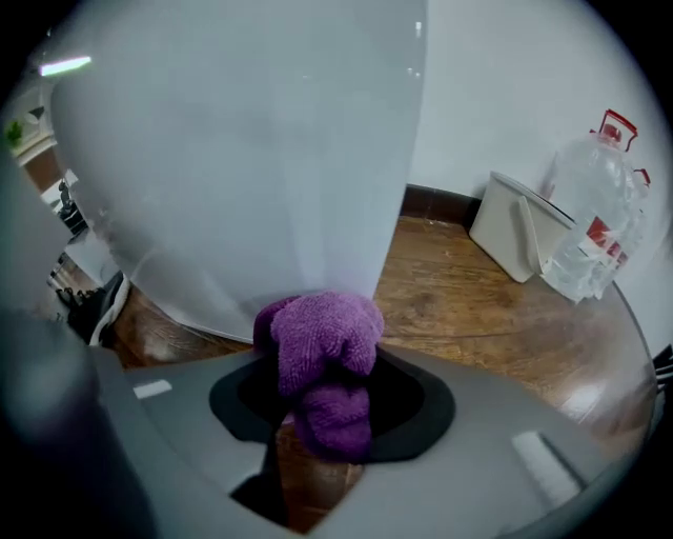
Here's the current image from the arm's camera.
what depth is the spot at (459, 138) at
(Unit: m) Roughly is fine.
0.27

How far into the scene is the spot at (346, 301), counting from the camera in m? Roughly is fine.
0.08

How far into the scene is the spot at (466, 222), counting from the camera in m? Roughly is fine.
0.40

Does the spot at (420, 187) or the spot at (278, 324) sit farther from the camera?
spot at (420, 187)

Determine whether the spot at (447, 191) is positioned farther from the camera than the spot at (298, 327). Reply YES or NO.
YES

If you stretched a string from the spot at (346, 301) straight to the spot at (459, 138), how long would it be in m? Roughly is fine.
0.49

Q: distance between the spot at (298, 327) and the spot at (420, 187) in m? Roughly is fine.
0.48

